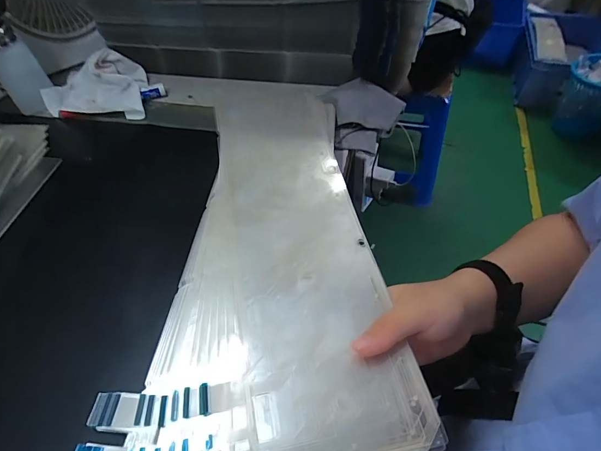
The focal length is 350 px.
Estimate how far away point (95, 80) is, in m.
0.474
